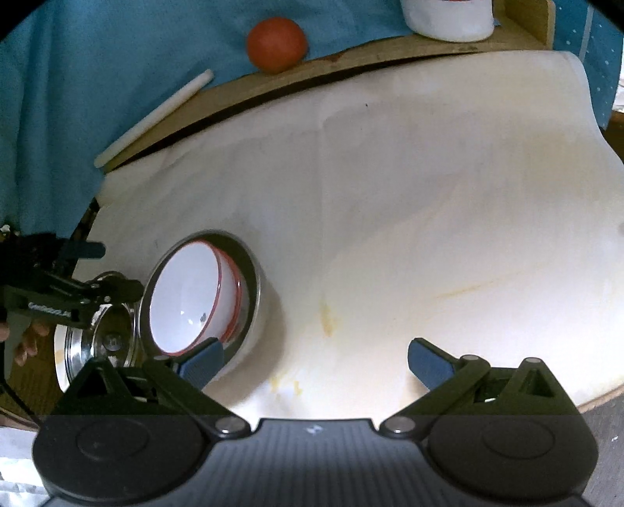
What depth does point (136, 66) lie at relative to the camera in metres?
0.261

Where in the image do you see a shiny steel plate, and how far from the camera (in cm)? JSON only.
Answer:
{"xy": [78, 351], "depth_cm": 20.9}

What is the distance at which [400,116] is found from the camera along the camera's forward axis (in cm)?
26.6

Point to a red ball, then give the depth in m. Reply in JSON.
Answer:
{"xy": [277, 42], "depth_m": 0.231}

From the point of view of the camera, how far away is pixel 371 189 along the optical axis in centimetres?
24.4

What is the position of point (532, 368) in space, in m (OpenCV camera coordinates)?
(0.071, 0.032, 0.072)

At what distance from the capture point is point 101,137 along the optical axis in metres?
0.313

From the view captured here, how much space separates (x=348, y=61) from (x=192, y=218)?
24.5cm

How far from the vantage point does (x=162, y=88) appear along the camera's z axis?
30.5 centimetres

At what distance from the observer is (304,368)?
195 mm

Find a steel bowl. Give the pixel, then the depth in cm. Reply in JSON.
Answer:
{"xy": [259, 307], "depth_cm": 18.7}

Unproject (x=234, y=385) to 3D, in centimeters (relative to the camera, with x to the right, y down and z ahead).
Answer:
(-6.3, 8.8, 20.7)

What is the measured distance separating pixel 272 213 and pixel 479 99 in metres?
0.256

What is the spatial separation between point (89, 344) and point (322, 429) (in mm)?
273

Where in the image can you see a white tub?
(448, 19)

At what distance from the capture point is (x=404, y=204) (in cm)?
22.7

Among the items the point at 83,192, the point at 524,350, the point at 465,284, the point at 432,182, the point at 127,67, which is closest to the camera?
the point at 524,350

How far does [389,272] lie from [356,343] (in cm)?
5.7

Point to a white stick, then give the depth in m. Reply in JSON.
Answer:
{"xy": [155, 116], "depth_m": 0.309}

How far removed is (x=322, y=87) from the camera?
305mm

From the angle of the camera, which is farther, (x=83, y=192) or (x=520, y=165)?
(x=83, y=192)

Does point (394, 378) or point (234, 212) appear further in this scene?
point (234, 212)
